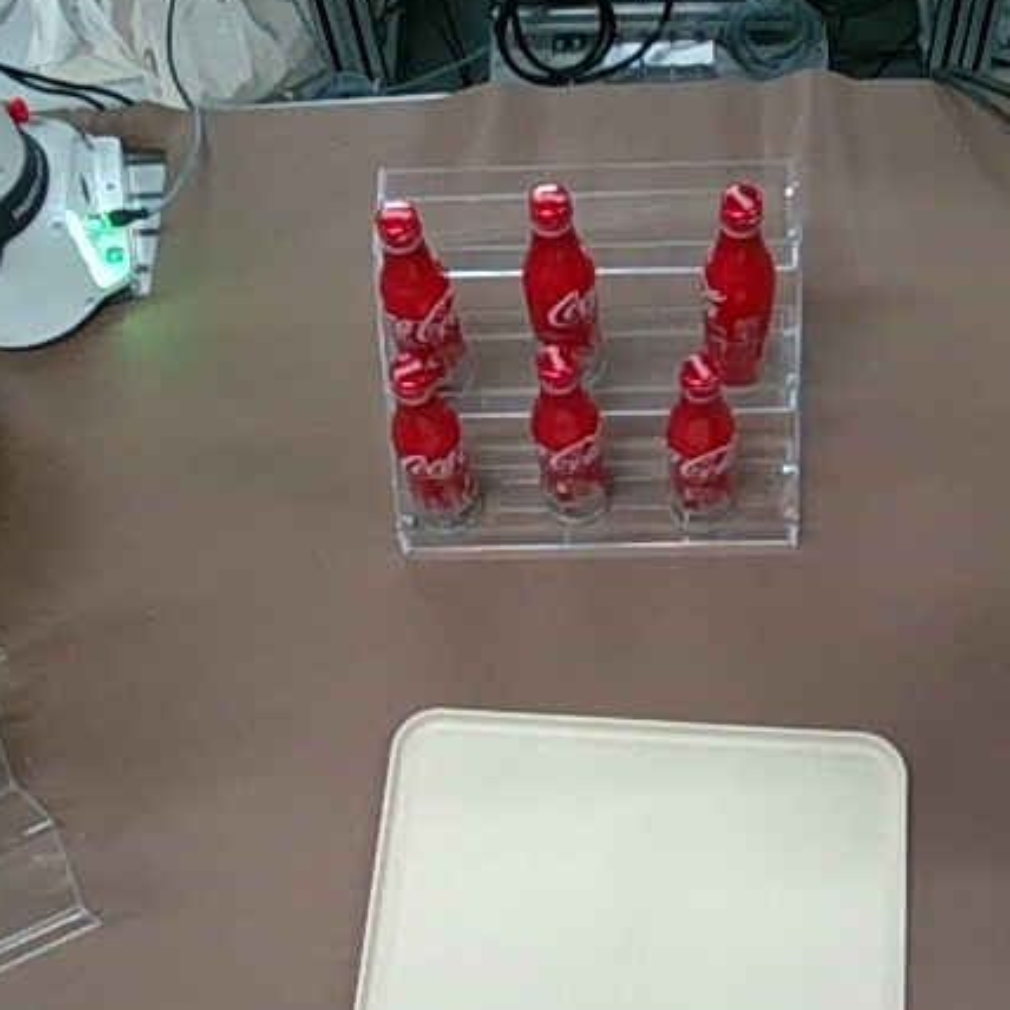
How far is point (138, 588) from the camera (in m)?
1.20
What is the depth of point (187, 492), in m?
1.24
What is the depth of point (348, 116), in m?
1.37
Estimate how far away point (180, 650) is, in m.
1.18
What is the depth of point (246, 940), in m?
1.09
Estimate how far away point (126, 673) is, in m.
1.18
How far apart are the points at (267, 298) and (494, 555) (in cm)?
32.0
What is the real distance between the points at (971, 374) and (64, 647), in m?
0.75
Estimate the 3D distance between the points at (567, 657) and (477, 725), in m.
0.09
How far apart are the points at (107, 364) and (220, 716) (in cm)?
34.4
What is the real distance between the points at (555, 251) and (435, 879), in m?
0.44
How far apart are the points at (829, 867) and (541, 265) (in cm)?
46.3
